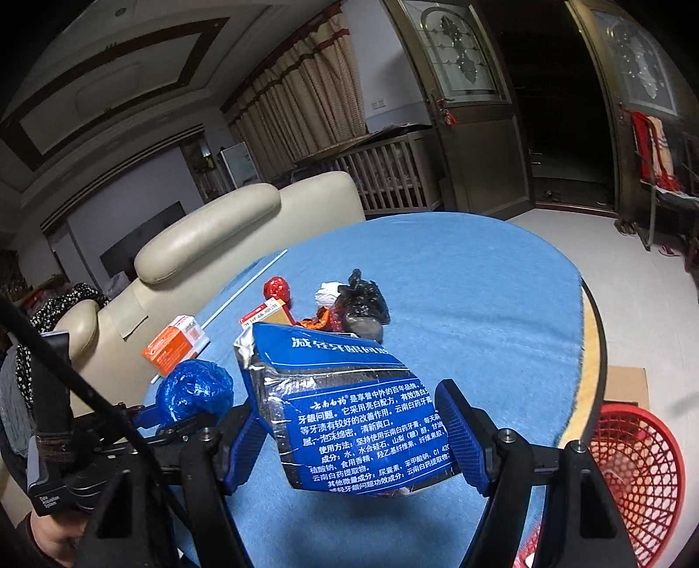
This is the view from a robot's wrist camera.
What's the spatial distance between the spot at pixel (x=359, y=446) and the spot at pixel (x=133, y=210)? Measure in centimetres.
Approximately 477.2 centimetres.
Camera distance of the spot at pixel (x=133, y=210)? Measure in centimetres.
Roughly 296.7 centimetres.
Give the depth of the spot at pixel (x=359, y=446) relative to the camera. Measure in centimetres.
8.3 centimetres or so.
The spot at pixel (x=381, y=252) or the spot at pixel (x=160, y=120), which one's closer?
The spot at pixel (x=381, y=252), by the look of it.
